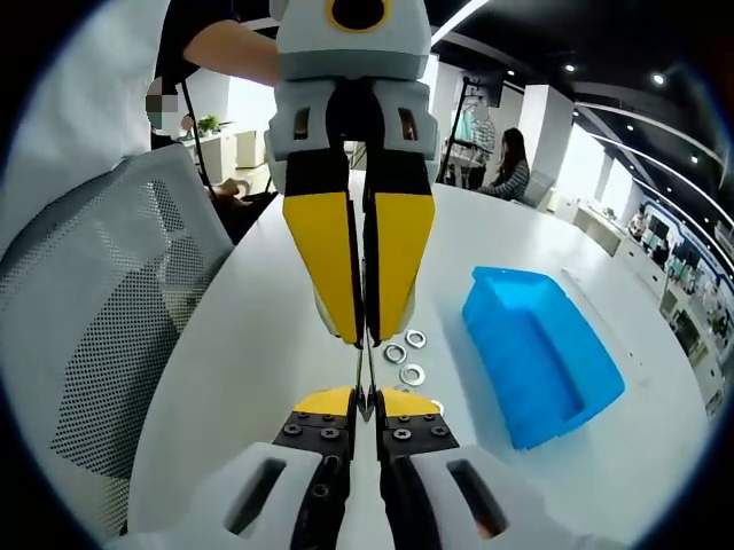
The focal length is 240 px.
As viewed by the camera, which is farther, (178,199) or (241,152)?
(241,152)

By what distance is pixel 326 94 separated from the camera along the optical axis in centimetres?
8.9

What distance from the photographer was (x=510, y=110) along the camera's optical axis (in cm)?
295.8

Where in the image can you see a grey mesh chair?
(104,311)

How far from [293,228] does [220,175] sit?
3452mm

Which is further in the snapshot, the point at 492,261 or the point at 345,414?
the point at 492,261

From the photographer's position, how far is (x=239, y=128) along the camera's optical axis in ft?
9.750

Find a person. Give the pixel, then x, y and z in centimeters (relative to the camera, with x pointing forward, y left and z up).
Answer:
(513, 166), at (164.0, -123.7, 96.9)

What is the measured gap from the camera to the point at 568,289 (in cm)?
31.6

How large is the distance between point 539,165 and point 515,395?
4.390 m

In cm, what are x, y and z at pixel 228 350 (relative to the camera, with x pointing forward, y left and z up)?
(16.3, 11.0, -5.5)

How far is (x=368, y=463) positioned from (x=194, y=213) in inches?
11.50

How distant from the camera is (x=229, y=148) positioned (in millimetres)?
2586

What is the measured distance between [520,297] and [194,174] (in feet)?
1.314

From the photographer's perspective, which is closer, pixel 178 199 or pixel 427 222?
pixel 427 222

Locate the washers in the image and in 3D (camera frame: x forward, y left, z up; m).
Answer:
[412,374], at (0.174, -0.033, -0.072)

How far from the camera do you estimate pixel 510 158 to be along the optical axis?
63.72 inches

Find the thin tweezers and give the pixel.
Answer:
(361, 369)

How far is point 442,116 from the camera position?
3.243 m

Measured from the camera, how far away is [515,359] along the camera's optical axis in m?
0.147

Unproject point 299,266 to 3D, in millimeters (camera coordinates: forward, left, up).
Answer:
(263, 76, 15)
